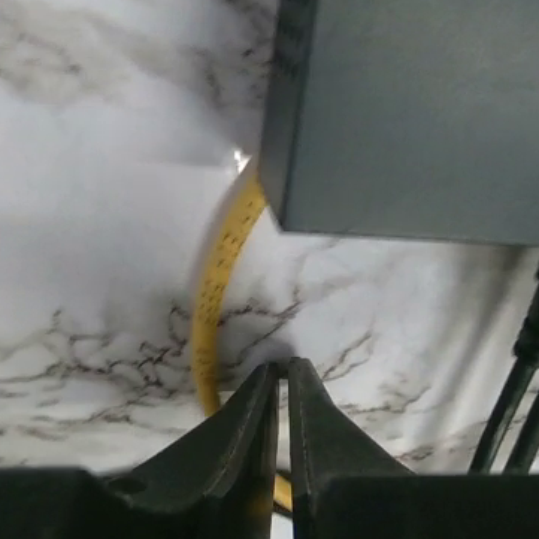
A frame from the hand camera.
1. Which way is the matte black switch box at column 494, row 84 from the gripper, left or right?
right
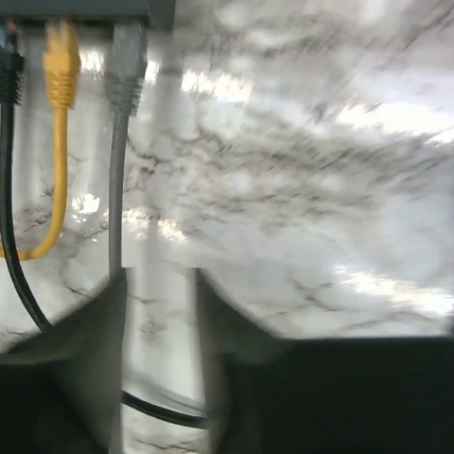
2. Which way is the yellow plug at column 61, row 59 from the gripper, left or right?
left
